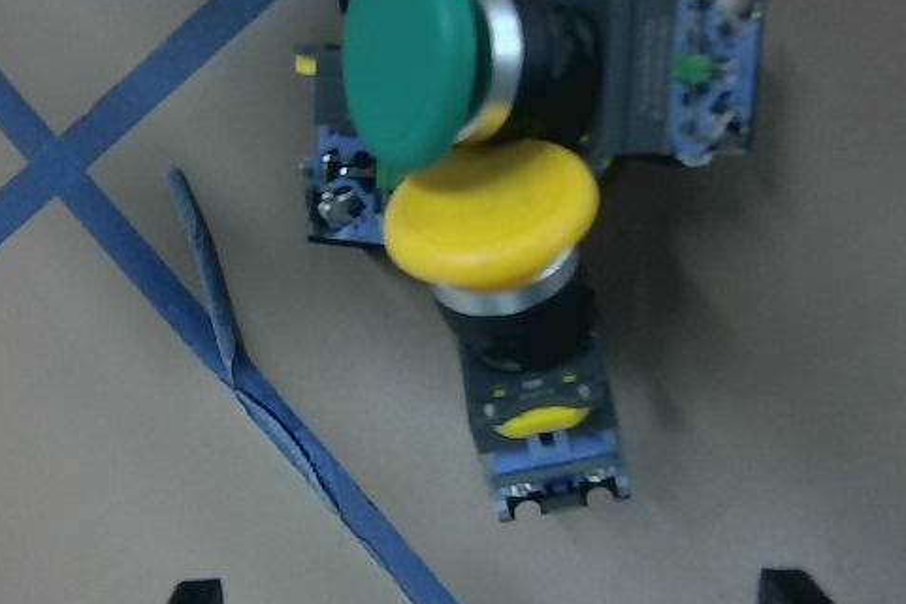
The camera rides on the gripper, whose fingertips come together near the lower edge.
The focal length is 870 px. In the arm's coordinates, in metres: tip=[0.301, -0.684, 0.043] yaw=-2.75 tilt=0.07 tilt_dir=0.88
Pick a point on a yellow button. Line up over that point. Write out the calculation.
Yellow button: pixel (483, 221)
Where the gripper would land: (482, 472)
Gap right in the image ≈ 0.000 m
Gap up in the image ≈ 0.069 m
Image right, in the arm's axes = (cos(yaw), sin(yaw)) = (cos(-2.75), sin(-2.75)) = (-0.924, -0.382)
Image up, in the arm's axes = (-sin(yaw), cos(yaw)) = (0.382, -0.924)
Move = gap right * image right + gap up * image up = 0.000 * (-0.924, -0.382) + 0.069 * (0.382, -0.924) = (0.026, -0.064) m
Goal = tip + move = (0.301, -0.684) + (0.026, -0.064) = (0.327, -0.748) m
Length of the move = sqrt(0.026^2 + (-0.064)^2) = 0.069 m
Lined up before the move (within 0.02 m)? 0.069 >= 0.02, so no
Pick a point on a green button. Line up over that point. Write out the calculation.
Green button: pixel (413, 19)
Where the gripper would land: (482, 472)
Gap right in the image ≈ -0.010 m
Gap up in the image ≈ 0.102 m
Image right, in the arm's axes = (cos(yaw), sin(yaw)) = (cos(-2.75), sin(-2.75)) = (-0.924, -0.382)
Image up, in the arm's axes = (-sin(yaw), cos(yaw)) = (0.382, -0.924)
Move = gap right * image right + gap up * image up = -0.010 * (-0.924, -0.382) + 0.102 * (0.382, -0.924) = (0.048, -0.090) m
Goal = tip + move = (0.301, -0.684) + (0.048, -0.090) = (0.349, -0.774) m
Length of the move = sqrt(0.048^2 + (-0.090)^2) = 0.102 m
Lined up before the move (within 0.02 m)? 0.102 >= 0.02, so no
